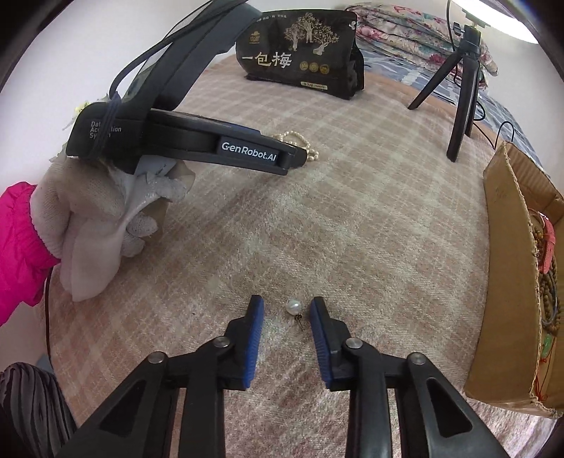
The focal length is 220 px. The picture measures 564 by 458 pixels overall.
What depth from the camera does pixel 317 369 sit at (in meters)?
0.105

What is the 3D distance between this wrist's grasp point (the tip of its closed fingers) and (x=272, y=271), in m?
0.022

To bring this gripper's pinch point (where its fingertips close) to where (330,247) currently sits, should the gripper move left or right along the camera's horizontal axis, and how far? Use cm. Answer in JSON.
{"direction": "right", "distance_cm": 3.0}

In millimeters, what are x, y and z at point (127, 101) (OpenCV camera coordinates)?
(-67, -61, 59)

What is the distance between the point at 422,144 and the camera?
201 millimetres

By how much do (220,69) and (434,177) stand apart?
21.14 inches

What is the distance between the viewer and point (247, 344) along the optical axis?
0.254 ft

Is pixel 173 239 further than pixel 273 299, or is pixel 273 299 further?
pixel 173 239

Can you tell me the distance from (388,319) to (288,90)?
33.7 centimetres

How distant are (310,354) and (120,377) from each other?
0.138 metres

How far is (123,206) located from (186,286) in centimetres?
6.7

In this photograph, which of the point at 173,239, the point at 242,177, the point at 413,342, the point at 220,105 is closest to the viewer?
the point at 413,342

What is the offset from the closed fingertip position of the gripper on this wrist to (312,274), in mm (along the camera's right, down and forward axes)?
(17, -18, 3)

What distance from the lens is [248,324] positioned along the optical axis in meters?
0.090

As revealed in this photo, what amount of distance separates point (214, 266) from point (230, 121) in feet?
0.636

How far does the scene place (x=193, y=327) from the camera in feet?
0.393

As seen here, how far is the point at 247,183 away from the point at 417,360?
0.168 m

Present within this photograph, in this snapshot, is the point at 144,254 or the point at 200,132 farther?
the point at 144,254

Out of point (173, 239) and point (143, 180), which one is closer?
point (143, 180)

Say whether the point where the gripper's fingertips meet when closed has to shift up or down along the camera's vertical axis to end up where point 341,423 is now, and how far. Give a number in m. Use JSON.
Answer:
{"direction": "down", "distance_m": 0.062}

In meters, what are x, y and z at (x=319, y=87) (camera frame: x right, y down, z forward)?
(0.055, -0.245, 0.269)

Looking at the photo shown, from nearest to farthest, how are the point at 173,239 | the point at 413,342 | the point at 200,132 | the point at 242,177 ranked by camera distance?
the point at 200,132, the point at 413,342, the point at 173,239, the point at 242,177

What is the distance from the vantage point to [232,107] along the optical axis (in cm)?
25.6

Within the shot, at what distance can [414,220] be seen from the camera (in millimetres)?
147

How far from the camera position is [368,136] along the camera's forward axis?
0.672 feet

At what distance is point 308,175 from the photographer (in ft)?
0.574

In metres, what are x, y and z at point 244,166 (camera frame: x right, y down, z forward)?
(-0.020, -0.040, 0.105)
